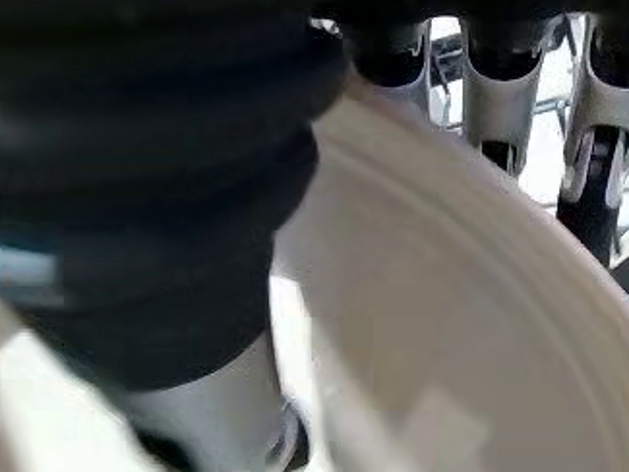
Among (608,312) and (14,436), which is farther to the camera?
(14,436)

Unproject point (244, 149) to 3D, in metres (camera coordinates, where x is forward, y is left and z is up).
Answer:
(0.061, 0.006, 0.008)

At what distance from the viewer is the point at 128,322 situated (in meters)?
0.066

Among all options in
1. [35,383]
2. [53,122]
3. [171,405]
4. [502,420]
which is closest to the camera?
[53,122]

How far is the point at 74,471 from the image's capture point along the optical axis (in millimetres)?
166

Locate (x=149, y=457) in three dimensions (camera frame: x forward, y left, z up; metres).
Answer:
(0.089, 0.024, -0.032)

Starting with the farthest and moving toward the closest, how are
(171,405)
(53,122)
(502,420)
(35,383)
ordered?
(35,383) → (502,420) → (171,405) → (53,122)

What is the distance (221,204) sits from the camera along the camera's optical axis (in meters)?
0.062

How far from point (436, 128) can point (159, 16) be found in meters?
0.039

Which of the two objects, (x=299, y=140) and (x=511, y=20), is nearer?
(x=299, y=140)

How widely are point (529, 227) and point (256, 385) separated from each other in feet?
0.142

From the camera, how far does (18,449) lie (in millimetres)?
164

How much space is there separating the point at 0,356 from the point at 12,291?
0.109m

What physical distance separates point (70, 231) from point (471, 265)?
0.186 ft

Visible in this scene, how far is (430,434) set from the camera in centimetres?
12.6

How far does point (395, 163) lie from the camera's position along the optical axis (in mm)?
86

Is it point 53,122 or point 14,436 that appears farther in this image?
point 14,436

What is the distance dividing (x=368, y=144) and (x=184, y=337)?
0.036 meters

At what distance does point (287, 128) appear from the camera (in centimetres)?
6.4

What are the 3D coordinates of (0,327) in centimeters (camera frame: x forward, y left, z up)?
(15.5, 7.2, -2.3)

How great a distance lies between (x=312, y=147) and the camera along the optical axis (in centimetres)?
7.2

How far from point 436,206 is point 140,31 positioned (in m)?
0.048

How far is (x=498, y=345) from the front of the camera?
0.100m
